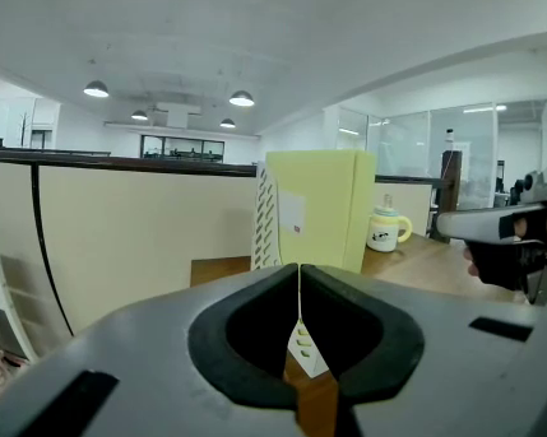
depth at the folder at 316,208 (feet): 0.8
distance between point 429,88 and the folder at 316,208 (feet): 14.5
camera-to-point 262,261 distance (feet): 1.3
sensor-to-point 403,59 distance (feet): 4.4
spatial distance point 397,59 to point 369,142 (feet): 8.3
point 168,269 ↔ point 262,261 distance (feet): 1.1
